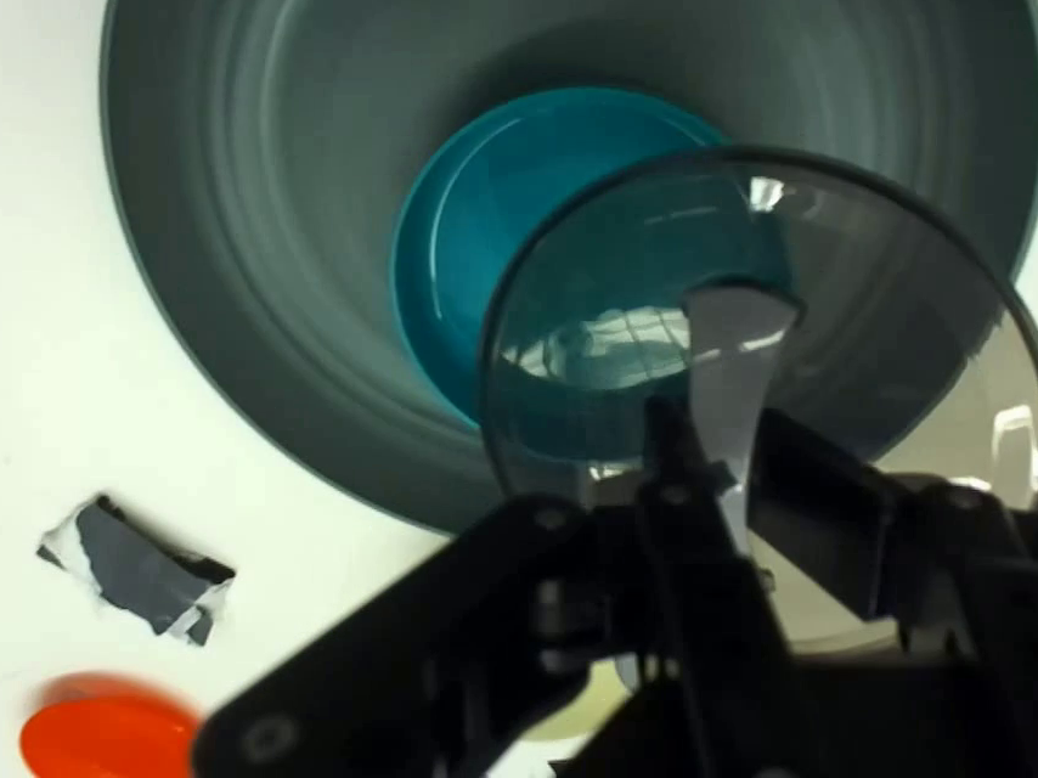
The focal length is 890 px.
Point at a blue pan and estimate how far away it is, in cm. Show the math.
Position in the image: (485, 207)
Edge pixels: (407, 343), (626, 91)
Size in pixels = sqrt((626 - 407)^2 + (343 - 91)^2) = 334 px
True size ≈ 9.7 cm
Depth = focal length * true size / size in pixels = 890 * 9.7 / 334 = 25.8 cm
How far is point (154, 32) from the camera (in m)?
0.235
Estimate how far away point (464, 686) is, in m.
0.100
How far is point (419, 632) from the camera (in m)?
0.098
